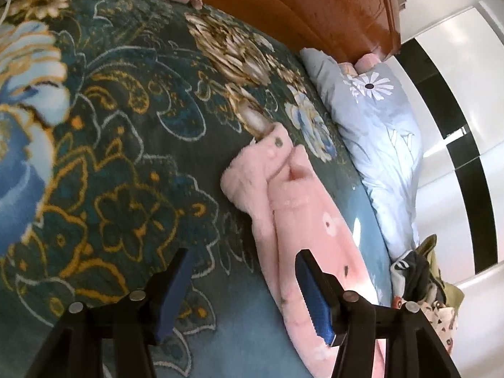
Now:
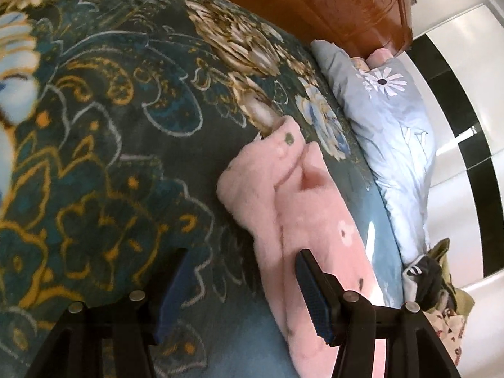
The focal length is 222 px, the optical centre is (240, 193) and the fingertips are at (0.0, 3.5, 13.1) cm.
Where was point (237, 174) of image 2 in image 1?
[237, 171]
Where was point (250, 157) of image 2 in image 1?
[246, 157]
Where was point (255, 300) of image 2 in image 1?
[253, 275]
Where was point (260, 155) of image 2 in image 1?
[255, 156]
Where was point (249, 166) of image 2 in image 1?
[246, 164]
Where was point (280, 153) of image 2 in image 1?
[271, 154]
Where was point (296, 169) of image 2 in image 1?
[284, 167]
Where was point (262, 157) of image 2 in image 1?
[256, 158]
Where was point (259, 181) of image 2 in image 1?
[254, 176]
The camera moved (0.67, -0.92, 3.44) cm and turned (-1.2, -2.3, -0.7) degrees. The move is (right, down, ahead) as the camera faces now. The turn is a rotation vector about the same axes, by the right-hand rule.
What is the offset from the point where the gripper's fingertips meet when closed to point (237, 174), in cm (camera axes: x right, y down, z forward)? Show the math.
Match in image 1: (237, 171)
Lens distortion: small
Without the rotation = (237, 171) rotated by (1.2, 2.3, 0.7) degrees = (246, 166)
Disparity in x = 246 − 237 = 9 px, too small to triangulate
Depth by eye ≈ 13.8 cm
Right of the camera = (x − centre x) × depth / focal length = (237 − 240) × 13.8 / 222 = -0.2 cm
Down from the camera = (y − centre y) × depth / focal length = (174 − 193) × 13.8 / 222 = -1.2 cm
From the fingertips = (right, down, depth) − fingertips = (-0.2, -1.2, 13.8) − (0.0, 3.5, 13.1) = (-0.2, -4.7, 0.7) cm
If I closed now, would that point be between the fingertips? no
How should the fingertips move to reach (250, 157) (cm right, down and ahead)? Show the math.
Match in image 1: (246, 157)
Lens distortion: small
Without the rotation = (246, 157) rotated by (1.2, 2.3, 0.7) degrees = (255, 152)
Disparity in x = 255 − 250 = 5 px, too small to triangulate
Depth by eye ≈ 14.3 cm
Right of the camera = (x − centre x) × depth / focal length = (250 − 240) × 14.3 / 222 = 0.6 cm
Down from the camera = (y − centre y) × depth / focal length = (157 − 193) × 14.3 / 222 = -2.3 cm
From the fingertips = (right, down, depth) − fingertips = (0.6, -2.3, 14.3) − (0.0, 3.5, 13.1) = (0.6, -5.8, 1.2) cm
If I closed now, would that point be between the fingertips? no
